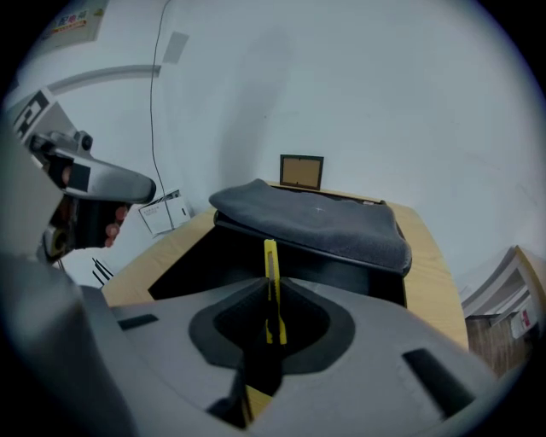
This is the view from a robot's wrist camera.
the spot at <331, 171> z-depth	37.9 cm.
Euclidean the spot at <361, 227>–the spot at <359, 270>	4.5 cm.
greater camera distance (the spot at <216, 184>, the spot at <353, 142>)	The spot at <216, 184>.
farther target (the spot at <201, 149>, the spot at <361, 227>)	The spot at <201, 149>.
